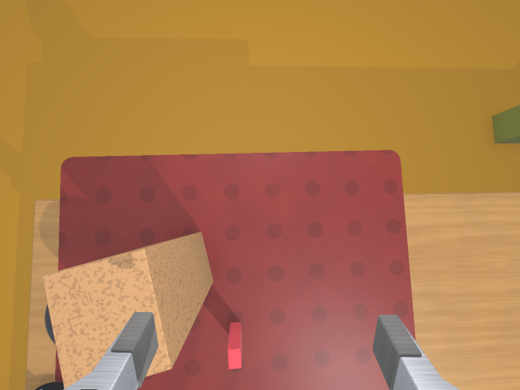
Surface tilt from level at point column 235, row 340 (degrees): 90
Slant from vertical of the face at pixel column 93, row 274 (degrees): 90
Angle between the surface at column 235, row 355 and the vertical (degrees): 90
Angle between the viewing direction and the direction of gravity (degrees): 6
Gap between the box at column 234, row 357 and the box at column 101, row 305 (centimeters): 6.1
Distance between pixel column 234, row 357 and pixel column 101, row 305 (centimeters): 18.8
